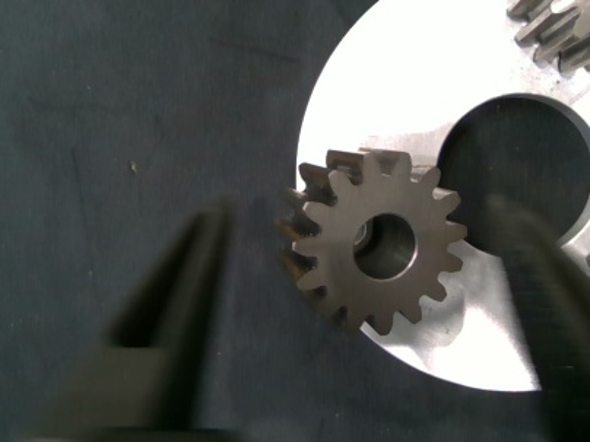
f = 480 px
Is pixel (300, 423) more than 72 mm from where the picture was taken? Yes.
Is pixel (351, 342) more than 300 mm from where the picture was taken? No.
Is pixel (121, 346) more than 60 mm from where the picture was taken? Yes.
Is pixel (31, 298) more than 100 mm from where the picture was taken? Yes.
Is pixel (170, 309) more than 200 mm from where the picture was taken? No.
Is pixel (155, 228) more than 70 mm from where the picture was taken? Yes.
